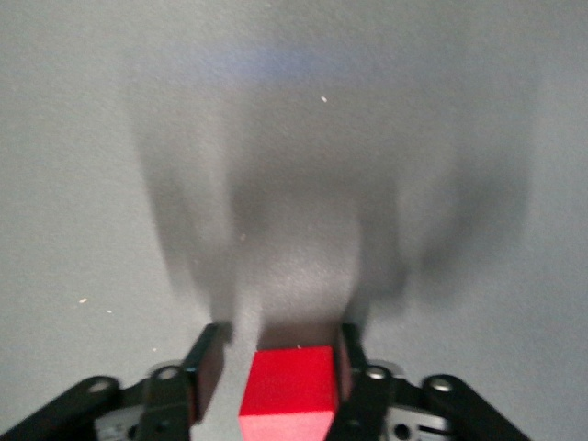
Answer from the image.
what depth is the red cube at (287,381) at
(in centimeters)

Maybe 13.7 cm.

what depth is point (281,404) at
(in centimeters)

Maybe 12.7 cm.

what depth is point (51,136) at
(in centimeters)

Maybe 13.4 cm.

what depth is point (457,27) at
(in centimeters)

Maybe 11.5 cm.

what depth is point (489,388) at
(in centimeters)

Maybe 15.9 cm.

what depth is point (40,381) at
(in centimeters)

Maybe 17.3 cm.

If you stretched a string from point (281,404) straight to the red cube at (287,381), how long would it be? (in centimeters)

roughly 1.1 cm

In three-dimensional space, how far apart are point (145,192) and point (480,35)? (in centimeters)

About 13.1 cm, straight-line.

